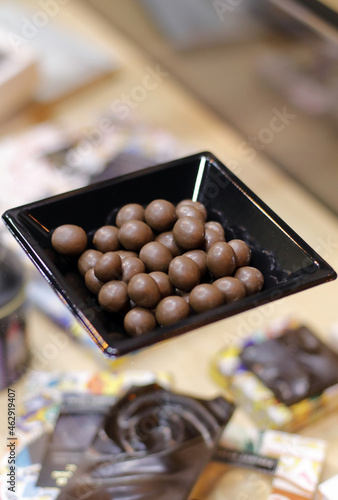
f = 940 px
What's the chocolate ball at (221, 260)'s width? Use a full sentence.
The span of the chocolate ball at (221, 260) from edge to edge is 1.5 centimeters.
The chocolate piece at (69, 240): how wide? Use a full sentence.
To fit around the chocolate piece at (69, 240), the fingers should spread 1.6 centimeters.
how far between the pile of chocolate balls at (161, 263) and the chocolate piece at (69, 240)
Use a full sentence.
As the crow flies, the pile of chocolate balls at (161, 263) to the chocolate piece at (69, 240) is 4.2 centimeters.
Compute the real length of the pile of chocolate balls at (161, 263). Use a full sentence.
The estimate for the length of the pile of chocolate balls at (161, 263) is 9.2 centimeters.
